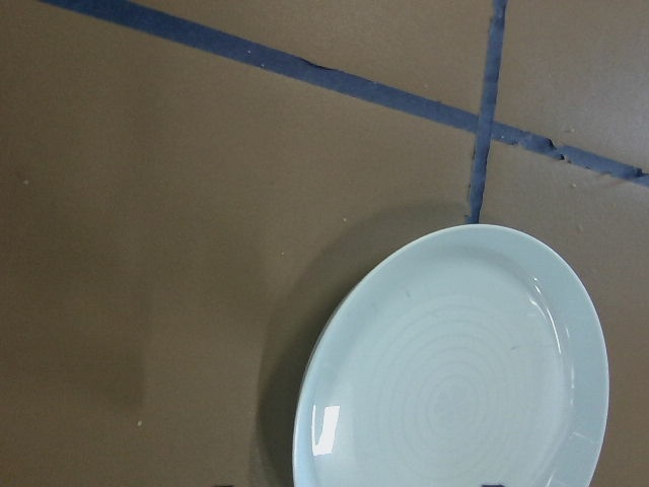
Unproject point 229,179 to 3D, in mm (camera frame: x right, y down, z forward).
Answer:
(-39, -28, 194)

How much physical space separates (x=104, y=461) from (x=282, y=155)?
0.456ft

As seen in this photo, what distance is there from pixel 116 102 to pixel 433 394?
0.191 meters

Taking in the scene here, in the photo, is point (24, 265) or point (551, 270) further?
point (551, 270)

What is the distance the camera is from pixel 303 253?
20.8cm

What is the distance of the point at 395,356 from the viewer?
0.223m

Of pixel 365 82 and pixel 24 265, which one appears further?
pixel 365 82

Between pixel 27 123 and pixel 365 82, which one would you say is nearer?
pixel 27 123

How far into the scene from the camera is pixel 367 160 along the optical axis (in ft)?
0.719

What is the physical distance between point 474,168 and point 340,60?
3.50 inches

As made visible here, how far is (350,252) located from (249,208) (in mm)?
51

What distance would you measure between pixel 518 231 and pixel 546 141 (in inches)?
2.59

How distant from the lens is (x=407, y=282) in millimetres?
222

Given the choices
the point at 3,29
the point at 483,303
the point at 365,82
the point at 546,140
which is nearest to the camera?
the point at 3,29

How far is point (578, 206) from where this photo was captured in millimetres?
276

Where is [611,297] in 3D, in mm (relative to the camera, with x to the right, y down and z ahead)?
(177, 32, 291)

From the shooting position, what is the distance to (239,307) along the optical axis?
197 mm

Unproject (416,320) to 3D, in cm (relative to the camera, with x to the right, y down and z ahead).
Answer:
(4.4, 3.6, 22.7)

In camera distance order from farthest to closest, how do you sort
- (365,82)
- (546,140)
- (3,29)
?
(546,140) > (365,82) > (3,29)

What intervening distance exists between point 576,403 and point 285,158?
0.214 meters

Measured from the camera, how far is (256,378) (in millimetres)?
201

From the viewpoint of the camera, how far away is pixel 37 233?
16.7 centimetres

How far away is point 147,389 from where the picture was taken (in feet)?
0.602
